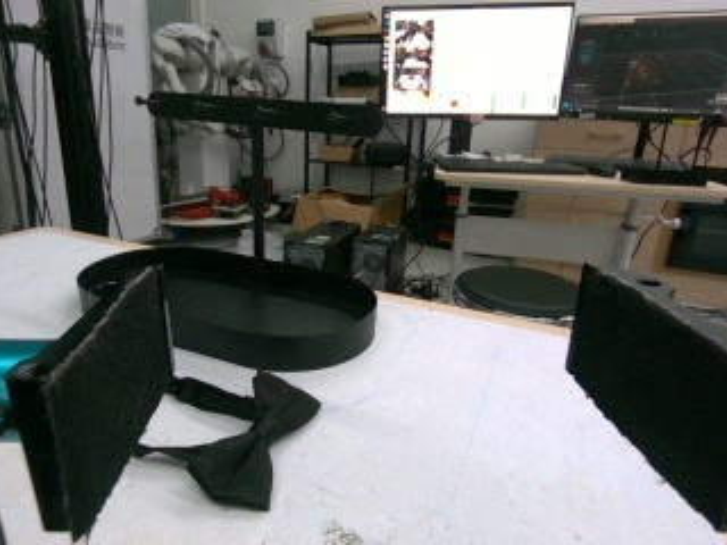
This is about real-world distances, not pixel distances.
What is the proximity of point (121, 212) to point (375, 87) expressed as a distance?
1.73 meters

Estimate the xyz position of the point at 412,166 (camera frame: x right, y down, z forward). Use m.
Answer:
(0.307, -0.683, 3.233)

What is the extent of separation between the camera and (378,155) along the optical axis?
125.32 inches

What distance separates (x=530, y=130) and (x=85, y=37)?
2.39m

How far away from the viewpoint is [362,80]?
3.20m

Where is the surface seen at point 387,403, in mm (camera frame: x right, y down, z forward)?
(15, 89, 340)

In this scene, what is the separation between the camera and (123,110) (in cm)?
223.6

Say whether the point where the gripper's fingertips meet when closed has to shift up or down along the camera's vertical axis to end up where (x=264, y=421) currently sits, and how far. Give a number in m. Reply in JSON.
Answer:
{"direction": "down", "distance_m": 0.080}

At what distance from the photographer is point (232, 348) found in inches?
14.49

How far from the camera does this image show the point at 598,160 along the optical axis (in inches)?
70.06

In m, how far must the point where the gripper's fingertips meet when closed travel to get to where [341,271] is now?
1.75

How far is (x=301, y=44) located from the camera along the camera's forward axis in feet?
11.12

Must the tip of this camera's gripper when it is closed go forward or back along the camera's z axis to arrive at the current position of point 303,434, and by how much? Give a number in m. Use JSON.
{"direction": "forward", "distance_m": 0.188}

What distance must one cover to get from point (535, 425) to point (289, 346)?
17.3 centimetres

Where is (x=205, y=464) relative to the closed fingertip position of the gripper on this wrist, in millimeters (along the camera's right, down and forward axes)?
(-79, 92, 134)

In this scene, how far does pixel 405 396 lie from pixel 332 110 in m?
0.23

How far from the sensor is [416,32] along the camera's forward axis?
1679 millimetres

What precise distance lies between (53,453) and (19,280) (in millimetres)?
557

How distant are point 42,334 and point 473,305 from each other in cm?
94.3

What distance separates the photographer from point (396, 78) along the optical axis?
5.684 ft

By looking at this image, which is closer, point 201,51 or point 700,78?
point 700,78

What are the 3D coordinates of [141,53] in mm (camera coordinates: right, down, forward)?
(-1060, -1051, 2264)

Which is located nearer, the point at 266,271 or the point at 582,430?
the point at 582,430

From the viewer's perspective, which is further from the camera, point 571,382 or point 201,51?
point 201,51

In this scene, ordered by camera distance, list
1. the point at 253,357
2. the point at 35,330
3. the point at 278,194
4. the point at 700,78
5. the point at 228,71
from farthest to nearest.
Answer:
the point at 278,194, the point at 228,71, the point at 700,78, the point at 35,330, the point at 253,357

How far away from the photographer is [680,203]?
91.83 inches

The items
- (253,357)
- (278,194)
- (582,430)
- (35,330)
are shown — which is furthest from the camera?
(278,194)
